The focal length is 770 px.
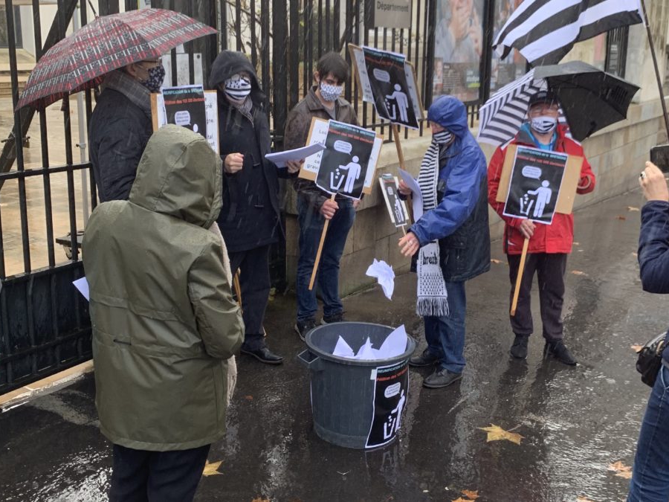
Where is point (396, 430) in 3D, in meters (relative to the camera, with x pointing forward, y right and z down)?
(4.35, 0.35, 1.02)

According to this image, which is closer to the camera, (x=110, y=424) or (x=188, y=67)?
(x=110, y=424)

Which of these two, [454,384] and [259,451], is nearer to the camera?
[259,451]

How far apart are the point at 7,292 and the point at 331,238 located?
242cm

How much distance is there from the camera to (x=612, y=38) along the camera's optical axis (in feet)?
39.1

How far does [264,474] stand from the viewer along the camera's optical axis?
4.00 meters

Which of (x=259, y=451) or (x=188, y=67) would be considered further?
(x=188, y=67)

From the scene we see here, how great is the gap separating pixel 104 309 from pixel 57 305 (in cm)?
223

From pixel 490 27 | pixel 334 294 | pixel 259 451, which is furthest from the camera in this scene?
pixel 490 27

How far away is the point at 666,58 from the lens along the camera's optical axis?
13.9 meters

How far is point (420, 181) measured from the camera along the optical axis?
5106 mm

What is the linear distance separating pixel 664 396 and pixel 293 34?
439cm

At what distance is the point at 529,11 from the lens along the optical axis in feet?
15.9

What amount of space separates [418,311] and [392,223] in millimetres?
2328

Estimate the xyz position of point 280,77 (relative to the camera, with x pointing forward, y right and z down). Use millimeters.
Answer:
(6335, -444, -1428)

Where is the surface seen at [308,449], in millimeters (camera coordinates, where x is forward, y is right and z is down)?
(4272, -142, 1104)

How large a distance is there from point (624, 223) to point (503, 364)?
226 inches

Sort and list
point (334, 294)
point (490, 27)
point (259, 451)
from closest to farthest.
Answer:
point (259, 451) → point (334, 294) → point (490, 27)

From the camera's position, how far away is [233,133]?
502 cm

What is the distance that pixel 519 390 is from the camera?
5.13 m

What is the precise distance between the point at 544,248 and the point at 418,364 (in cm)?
121

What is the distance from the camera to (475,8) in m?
8.63

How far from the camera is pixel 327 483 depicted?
394 cm
